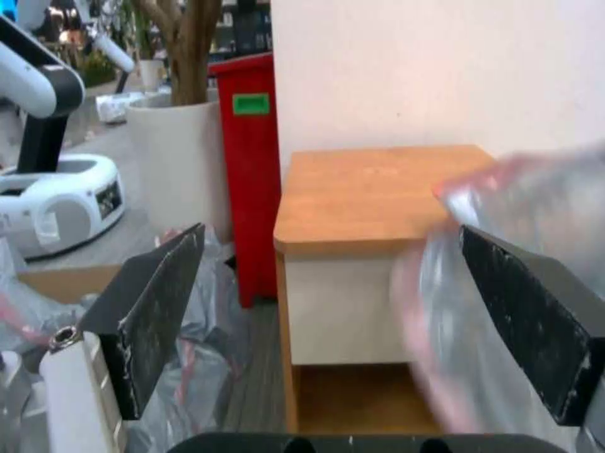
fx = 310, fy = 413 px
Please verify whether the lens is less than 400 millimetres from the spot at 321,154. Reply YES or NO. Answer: NO
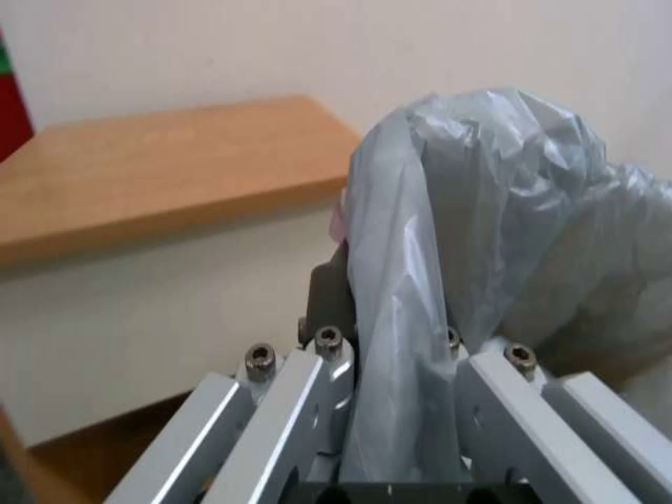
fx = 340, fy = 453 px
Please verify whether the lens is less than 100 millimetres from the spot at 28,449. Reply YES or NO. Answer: NO
